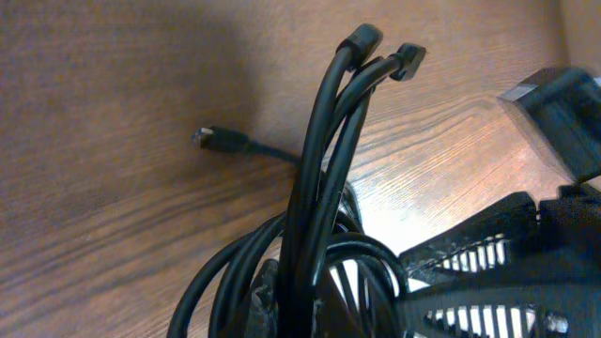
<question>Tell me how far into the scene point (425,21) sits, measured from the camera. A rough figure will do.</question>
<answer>~30 cm</answer>
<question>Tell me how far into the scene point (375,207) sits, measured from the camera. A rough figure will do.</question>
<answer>~24 cm</answer>
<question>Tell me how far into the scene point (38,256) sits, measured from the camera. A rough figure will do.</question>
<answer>~12 cm</answer>
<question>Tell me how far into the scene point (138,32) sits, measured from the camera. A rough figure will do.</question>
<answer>~15 cm</answer>
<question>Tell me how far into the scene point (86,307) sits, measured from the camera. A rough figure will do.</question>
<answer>~13 cm</answer>
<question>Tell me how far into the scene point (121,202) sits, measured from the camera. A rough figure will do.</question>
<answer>~14 cm</answer>
